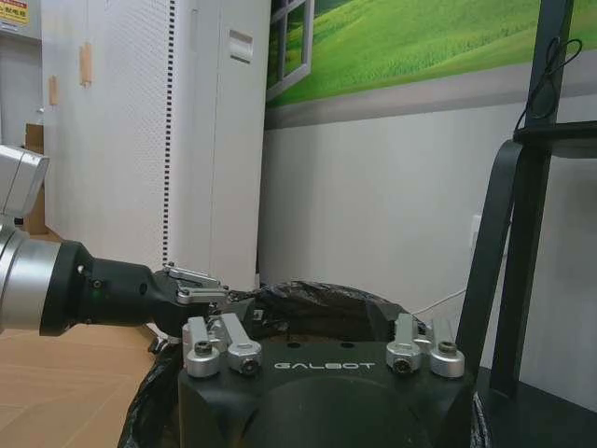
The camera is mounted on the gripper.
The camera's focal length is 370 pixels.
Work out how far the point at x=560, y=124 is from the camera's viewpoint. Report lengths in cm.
50.5 centimetres.
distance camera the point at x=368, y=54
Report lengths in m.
1.089 metres.
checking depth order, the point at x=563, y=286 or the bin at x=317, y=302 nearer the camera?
The bin at x=317, y=302.
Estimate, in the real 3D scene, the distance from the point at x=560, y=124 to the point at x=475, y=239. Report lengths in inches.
16.0 inches.
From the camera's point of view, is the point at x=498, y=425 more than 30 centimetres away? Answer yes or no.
Yes.
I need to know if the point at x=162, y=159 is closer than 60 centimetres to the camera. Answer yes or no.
No.
